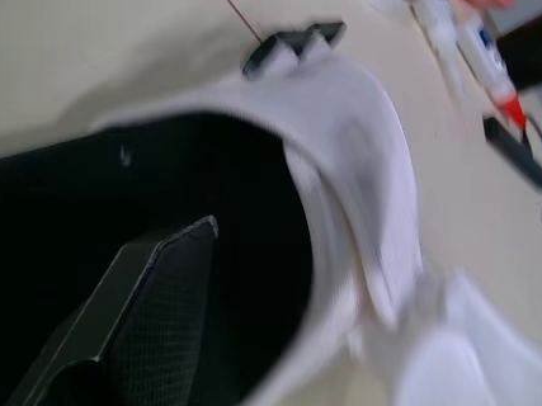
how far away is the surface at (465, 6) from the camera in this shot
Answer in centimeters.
50.3
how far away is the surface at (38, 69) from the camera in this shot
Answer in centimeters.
14.9
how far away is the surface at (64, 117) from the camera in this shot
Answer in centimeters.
14.9
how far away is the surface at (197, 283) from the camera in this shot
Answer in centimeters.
9.8
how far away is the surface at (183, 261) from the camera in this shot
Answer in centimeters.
8.9
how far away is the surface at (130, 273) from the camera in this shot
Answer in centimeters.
7.5
